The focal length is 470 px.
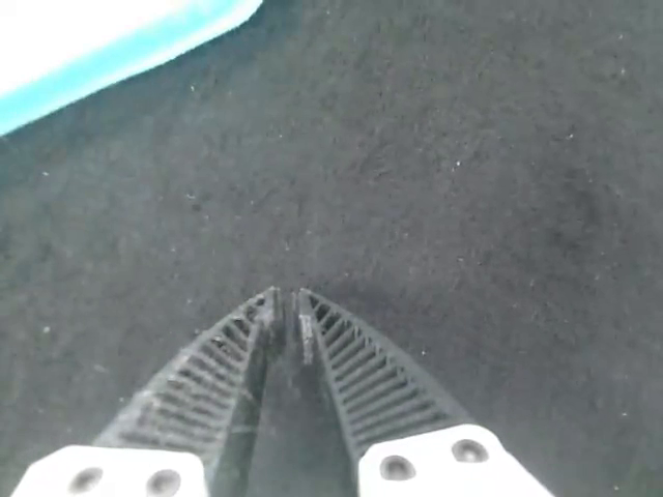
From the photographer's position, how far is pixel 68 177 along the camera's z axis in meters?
0.145

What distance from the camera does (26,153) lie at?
0.145 metres

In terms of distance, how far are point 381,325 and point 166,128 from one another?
9.4 centimetres

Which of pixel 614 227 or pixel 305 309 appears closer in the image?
pixel 305 309

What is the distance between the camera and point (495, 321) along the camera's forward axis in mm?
157

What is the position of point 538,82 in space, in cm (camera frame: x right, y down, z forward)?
(7.8, -5.9, 17.3)

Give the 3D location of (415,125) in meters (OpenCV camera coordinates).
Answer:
(0.031, -0.041, 0.164)

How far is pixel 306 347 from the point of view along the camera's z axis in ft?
0.402

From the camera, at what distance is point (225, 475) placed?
0.263 ft

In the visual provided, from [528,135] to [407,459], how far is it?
0.131 m

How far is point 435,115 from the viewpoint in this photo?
0.166 m

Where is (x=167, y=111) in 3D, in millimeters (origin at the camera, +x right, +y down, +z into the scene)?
(-51, -43, 153)

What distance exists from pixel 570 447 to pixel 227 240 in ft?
0.424

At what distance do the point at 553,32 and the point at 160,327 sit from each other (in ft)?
0.574

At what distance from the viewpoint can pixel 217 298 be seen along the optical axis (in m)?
0.145

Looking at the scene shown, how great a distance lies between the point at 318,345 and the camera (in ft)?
0.373

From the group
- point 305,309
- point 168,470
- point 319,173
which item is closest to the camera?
point 168,470

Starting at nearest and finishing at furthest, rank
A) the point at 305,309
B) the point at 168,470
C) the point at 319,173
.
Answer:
the point at 168,470, the point at 305,309, the point at 319,173

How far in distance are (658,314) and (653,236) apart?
0.091 ft

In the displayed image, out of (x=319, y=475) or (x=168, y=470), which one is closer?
(x=168, y=470)

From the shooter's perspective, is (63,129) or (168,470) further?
(63,129)

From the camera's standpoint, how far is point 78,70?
14.9cm

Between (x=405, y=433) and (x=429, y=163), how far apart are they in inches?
3.94
